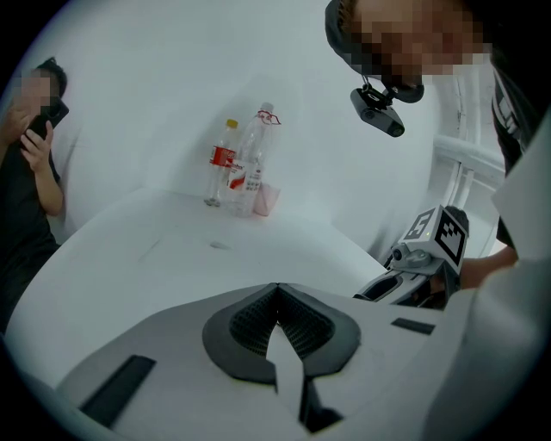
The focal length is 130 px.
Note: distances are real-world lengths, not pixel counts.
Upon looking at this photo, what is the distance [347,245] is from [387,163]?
579 millimetres

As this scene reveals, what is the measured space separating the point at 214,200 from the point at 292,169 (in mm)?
274

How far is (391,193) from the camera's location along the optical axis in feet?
2.33

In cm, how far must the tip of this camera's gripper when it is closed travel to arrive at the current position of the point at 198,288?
11.3

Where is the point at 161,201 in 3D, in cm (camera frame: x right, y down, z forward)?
(-29.4, -4.6, 26.7)

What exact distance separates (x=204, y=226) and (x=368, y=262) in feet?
1.66

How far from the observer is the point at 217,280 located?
15.9 centimetres

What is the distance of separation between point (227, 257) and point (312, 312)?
0.17m

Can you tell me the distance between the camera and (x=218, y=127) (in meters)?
0.30

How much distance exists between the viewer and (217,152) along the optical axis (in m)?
0.29

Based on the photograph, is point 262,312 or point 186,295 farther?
point 186,295

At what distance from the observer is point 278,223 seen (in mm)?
410

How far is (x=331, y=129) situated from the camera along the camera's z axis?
0.40m

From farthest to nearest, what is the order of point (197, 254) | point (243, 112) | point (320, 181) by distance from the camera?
point (320, 181), point (243, 112), point (197, 254)

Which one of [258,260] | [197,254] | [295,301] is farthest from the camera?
[258,260]

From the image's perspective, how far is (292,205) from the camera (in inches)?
19.86

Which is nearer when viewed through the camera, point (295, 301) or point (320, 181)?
point (295, 301)

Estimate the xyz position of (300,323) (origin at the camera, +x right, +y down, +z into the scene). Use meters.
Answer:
(0.016, 0.069, 0.072)

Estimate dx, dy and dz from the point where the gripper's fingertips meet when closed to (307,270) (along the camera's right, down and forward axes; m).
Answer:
(0.055, 0.047, 0.138)

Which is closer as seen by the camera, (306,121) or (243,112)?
(243,112)

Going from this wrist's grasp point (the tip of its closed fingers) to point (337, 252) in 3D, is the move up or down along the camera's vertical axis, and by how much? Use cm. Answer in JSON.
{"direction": "down", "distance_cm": 4.6}

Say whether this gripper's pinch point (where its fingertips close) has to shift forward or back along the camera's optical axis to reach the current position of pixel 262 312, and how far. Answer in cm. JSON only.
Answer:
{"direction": "back", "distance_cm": 3.1}

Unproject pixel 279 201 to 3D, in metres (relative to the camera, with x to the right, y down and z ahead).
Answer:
(0.011, -0.070, 0.478)

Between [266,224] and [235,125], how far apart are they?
289mm

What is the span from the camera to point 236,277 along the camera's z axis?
0.18m

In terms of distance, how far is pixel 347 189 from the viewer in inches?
22.03

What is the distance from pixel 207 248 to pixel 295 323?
185 millimetres
